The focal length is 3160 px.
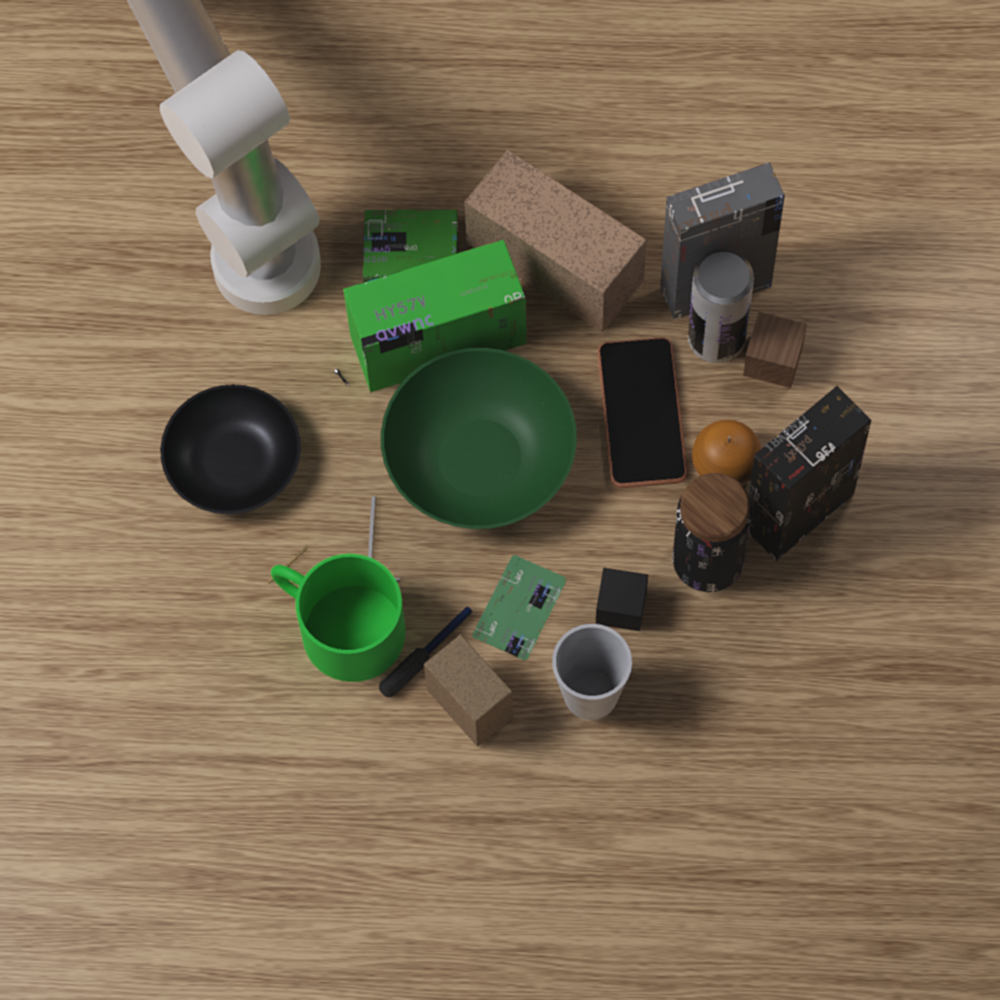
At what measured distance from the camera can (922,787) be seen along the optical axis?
2.733 m

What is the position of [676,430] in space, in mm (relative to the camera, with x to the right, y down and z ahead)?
(159, -63, 2851)

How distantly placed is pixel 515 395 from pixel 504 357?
0.039 meters

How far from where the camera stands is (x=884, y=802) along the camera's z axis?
8.952 feet

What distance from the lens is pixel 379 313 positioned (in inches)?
110.12

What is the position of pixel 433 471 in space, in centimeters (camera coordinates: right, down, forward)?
(-6.0, -2.6, 284.4)

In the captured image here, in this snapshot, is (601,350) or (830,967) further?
(601,350)

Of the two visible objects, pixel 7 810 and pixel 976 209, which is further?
pixel 976 209

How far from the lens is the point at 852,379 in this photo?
2.876 meters

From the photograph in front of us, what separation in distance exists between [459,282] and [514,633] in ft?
1.035

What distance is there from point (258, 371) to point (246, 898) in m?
0.494

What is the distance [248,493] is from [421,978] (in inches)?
18.48

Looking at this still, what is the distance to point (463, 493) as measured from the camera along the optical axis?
2836 mm

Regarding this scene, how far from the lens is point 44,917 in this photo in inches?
106.42

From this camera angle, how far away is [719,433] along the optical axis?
279.8 centimetres

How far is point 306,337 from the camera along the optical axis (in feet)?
9.515
